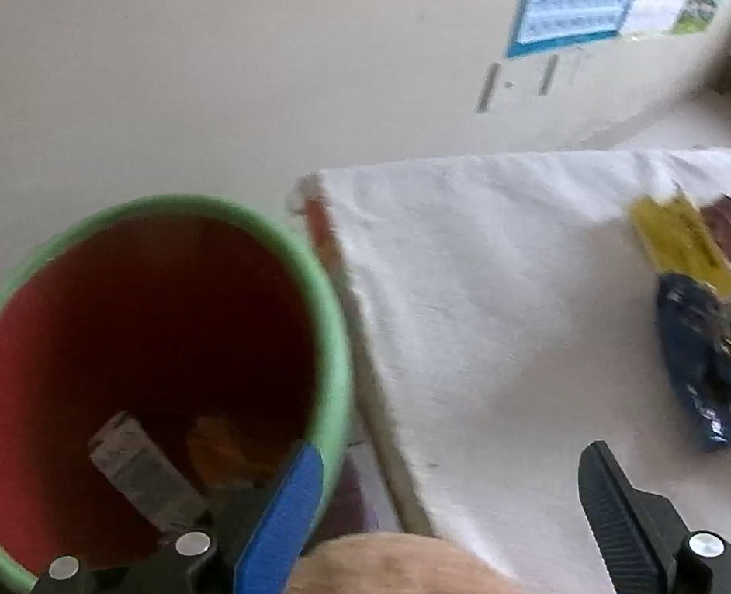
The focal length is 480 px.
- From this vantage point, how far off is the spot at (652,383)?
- about 25.2 cm
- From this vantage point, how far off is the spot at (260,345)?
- about 33.2 cm
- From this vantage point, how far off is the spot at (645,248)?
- about 32.2 cm
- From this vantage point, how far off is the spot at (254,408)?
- about 38.9 cm
